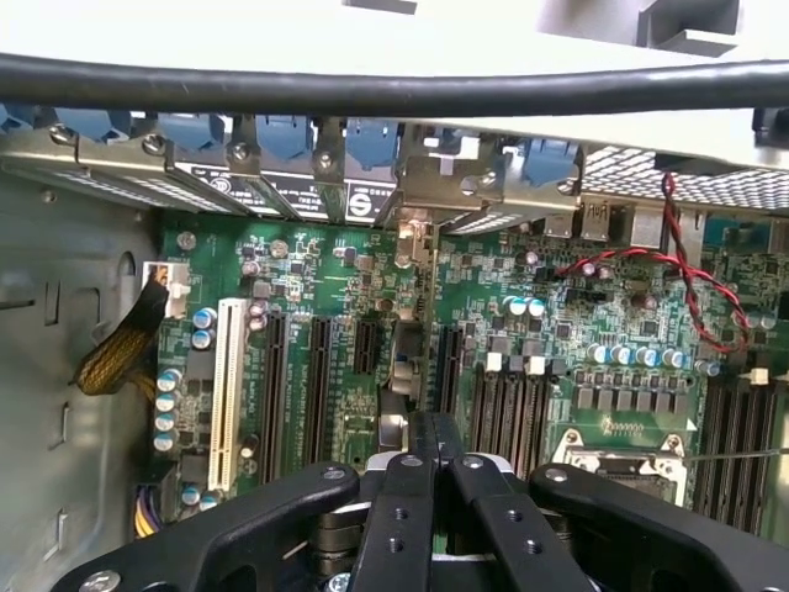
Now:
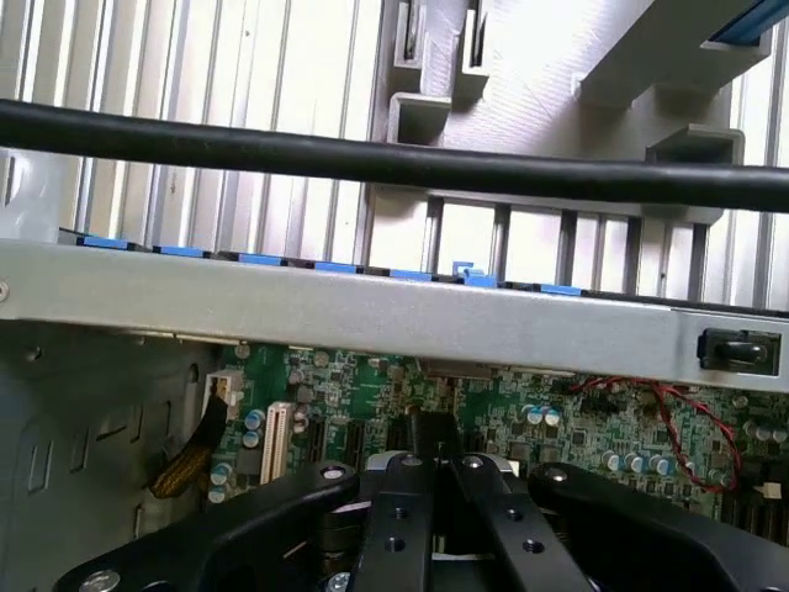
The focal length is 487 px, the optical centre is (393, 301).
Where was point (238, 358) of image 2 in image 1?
[182, 249]
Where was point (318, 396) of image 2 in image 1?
[277, 291]
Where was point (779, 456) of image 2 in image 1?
[765, 345]
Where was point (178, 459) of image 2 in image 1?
[106, 343]
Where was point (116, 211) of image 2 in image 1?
hidden
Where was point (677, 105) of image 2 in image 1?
out of view
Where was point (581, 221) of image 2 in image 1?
hidden
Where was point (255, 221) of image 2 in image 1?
hidden
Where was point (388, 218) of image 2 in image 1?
hidden
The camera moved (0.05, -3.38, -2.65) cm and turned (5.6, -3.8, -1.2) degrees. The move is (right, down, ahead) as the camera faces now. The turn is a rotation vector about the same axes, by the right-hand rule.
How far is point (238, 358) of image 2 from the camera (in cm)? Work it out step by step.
In image 1: (182, 249)
Lens distortion: small
Without the rotation = (182, 249) rotated by (-5.6, 3.8, 1.2) degrees = (221, 294)
Shift in y = 294 - 358 = -64 px
Pixels from centre = 294 - 301 = -7 px
Depth = (focal length * move down - pixels from centre * move ahead) / shift = (487 * (-3.38) - (-7) * (-2.65)) / (-64) = (-1646.06 - 18.55) / (-64) = -1664.61 / (-64) = 26.0 cm
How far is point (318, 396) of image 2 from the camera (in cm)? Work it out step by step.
In image 1: (277, 291)
Lens distortion: small
Without the rotation = (277, 291) rotated by (-5.6, 3.8, 1.2) degrees = (310, 336)
Shift in y = 336 - 396 = -60 px
Pixels from centre = 336 - 301 = 35 px
Depth = (focal length * move down - pixels from centre * move ahead) / shift = (487 * (-3.38) - 35 * (-2.65)) / (-60) = (-1646.06 - (-92.75)) / (-60) = -1553.31 / (-60) = 25.9 cm
